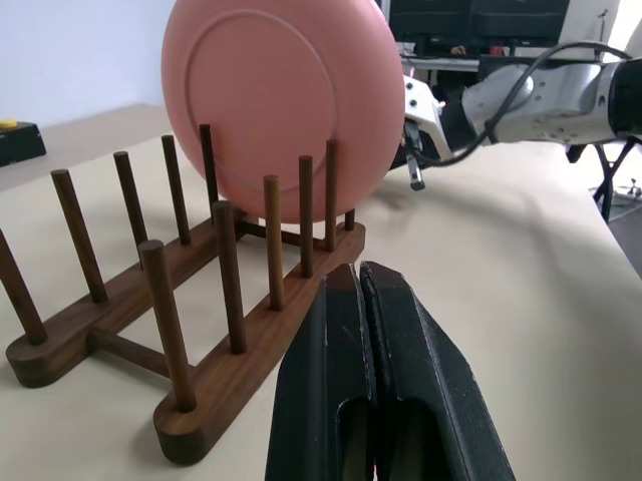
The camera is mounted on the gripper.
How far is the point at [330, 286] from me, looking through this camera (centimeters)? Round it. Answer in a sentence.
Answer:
The point at [330, 286] is at a depth of 8cm.
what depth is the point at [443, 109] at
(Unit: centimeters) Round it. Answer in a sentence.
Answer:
From where the picture was taken, the point at [443, 109] is about 39cm away.
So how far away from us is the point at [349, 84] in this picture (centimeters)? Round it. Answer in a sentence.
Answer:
The distance from the camera to the point at [349, 84] is 24cm.
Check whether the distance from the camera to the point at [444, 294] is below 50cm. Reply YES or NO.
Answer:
YES.
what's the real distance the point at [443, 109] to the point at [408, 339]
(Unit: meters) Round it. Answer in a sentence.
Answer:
In the real scene, the point at [443, 109] and the point at [408, 339] are separated by 0.37m, point to point.
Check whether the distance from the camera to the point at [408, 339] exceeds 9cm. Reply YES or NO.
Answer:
NO.
